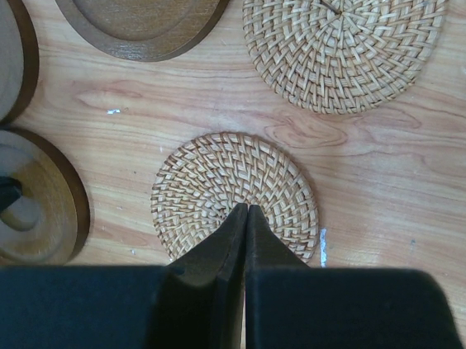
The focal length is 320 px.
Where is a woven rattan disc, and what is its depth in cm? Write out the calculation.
Location: (339, 42)
Opposite edges: (247, 44), (434, 44)
Apparent span = 434 − 247 = 187 px
Real span ≈ 9.3 cm
Distance = focal length × real span / apparent span = 320 × 9.3 / 187 = 15.9 cm
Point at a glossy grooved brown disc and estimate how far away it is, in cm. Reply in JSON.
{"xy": [138, 17], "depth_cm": 17.5}
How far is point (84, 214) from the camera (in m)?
0.22
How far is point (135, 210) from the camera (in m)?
0.22
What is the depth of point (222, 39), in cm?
17.6
